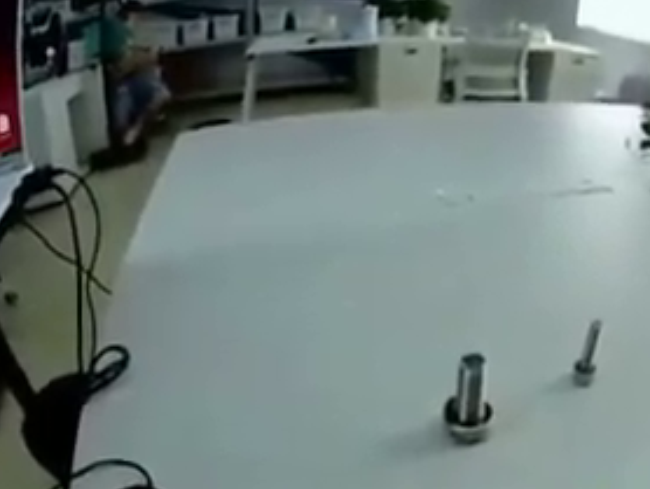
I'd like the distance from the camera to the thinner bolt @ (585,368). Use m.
0.358
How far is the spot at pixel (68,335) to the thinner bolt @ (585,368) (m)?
1.967
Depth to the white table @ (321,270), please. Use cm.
55.3
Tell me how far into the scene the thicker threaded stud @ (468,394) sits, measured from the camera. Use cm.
31.3
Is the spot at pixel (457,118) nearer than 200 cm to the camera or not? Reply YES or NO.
YES
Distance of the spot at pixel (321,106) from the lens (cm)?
440.9
